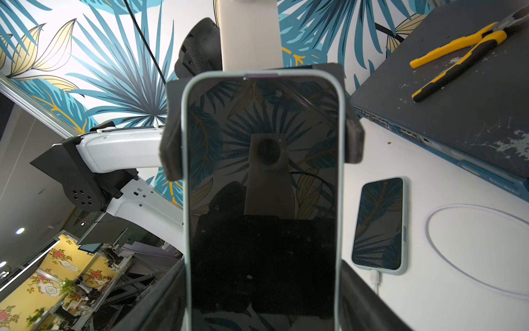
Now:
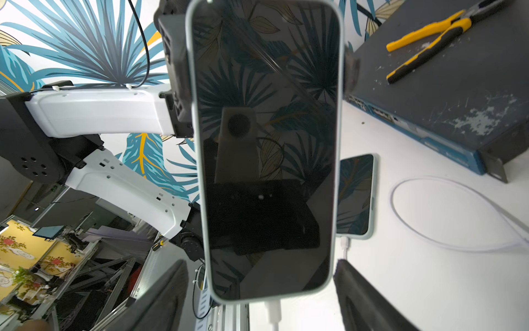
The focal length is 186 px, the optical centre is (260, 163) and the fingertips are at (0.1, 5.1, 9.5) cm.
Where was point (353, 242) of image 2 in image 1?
[384, 277]
